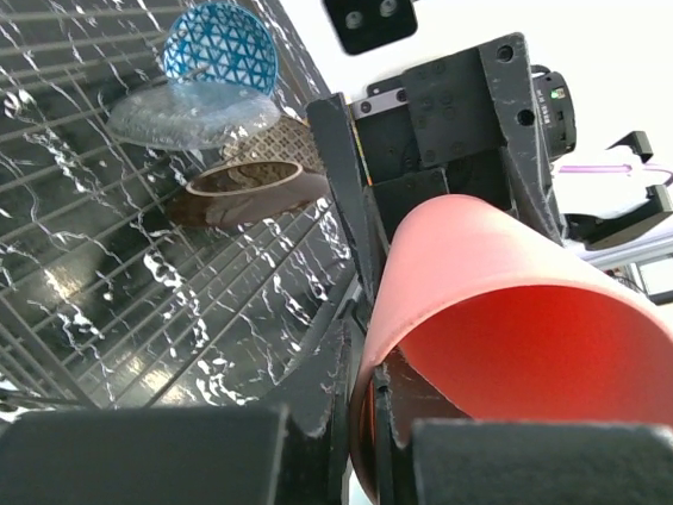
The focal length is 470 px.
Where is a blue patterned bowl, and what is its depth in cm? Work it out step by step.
Location: (217, 43)
Endpoints: (169, 35), (276, 53)
Apparent size = √((276 - 169)² + (53 - 35)²) = 109 px
Physical size ≈ 10.9 cm
Distance = focal length · physical size / apparent size = 470 · 10.9 / 109 = 47.0 cm
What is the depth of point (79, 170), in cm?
39.9
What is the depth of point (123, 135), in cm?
38.5
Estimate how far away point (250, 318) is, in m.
0.526
